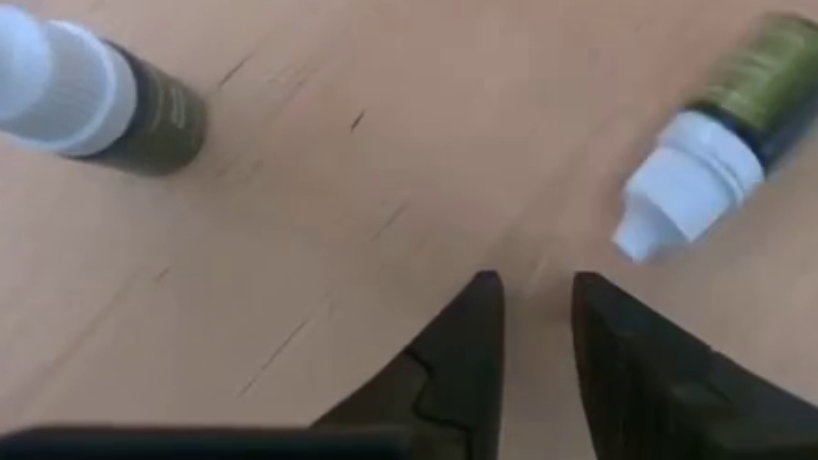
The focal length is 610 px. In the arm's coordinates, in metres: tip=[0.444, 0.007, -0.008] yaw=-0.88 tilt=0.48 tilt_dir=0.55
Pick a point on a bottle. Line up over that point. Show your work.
Bottle: pixel (38, 80)
Spot straight below the gripper: (528, 305)
Error right in the picture ≈ -0.066 m
Error up in the picture ≈ 0.029 m
Picture right, in the arm's axes = (cos(yaw), sin(yaw)) = (cos(-0.88), sin(-0.88)) = (0.637, -0.771)
Picture up, in the arm's axes = (-sin(yaw), cos(yaw)) = (0.771, 0.637)
Move = error right · picture right + error up · picture up = -0.066 · (0.637, -0.771) + 0.029 · (0.771, 0.637) = (-0.020, 0.069) m
Target = tip + move = (0.444, 0.007) + (-0.020, 0.069) = (0.424, 0.076) m
Distance to move = √((-0.020)² + 0.069²) = 0.072 m
Lined up already (within 0.02 m)? 0.072 ≥ 0.02, so no
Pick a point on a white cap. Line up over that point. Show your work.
White cap: pixel (698, 177)
Spot straight below the gripper: (528, 305)
Error right in the picture ≈ 0.026 m
Error up in the picture ≈ 0.022 m
Picture right, in the arm's axes = (cos(yaw), sin(yaw)) = (cos(-0.88), sin(-0.88)) = (0.637, -0.771)
Picture up, in the arm's axes = (-sin(yaw), cos(yaw)) = (0.771, 0.637)
Move = error right · picture right + error up · picture up = 0.026 · (0.637, -0.771) + 0.022 · (0.771, 0.637) = (0.034, -0.006) m
Target = tip + move = (0.444, 0.007) + (0.034, -0.006) = (0.478, 0.001) m
Distance to move = √(0.034² + (-0.006)²) = 0.035 m
Lined up already (within 0.02 m)? 0.035 ≥ 0.02, so no
